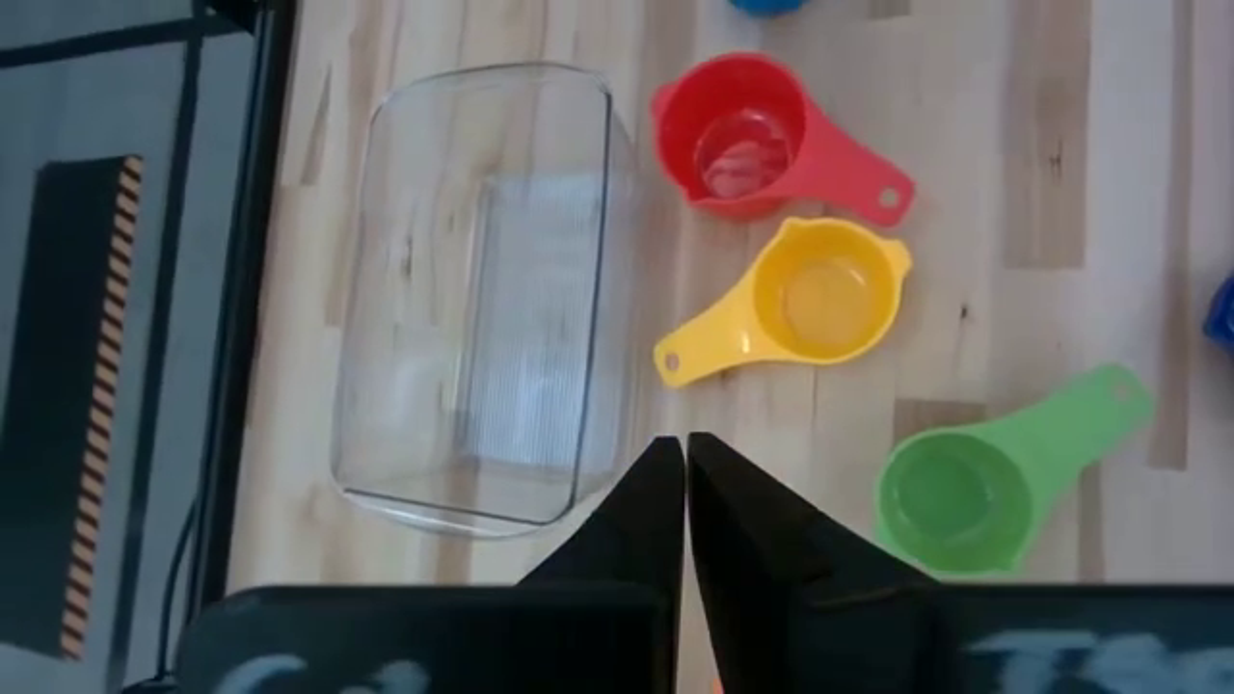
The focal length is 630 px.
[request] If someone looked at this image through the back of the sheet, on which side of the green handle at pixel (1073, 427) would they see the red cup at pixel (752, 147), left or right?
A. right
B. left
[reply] A. right
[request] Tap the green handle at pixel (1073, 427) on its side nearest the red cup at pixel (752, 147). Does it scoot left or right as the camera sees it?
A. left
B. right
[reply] B. right
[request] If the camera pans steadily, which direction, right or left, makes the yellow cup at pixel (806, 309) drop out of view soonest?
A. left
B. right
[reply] A. left
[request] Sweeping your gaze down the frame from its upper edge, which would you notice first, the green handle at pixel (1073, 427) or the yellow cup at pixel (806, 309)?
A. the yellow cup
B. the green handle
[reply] A. the yellow cup
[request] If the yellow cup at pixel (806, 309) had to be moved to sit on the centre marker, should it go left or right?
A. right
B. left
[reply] B. left
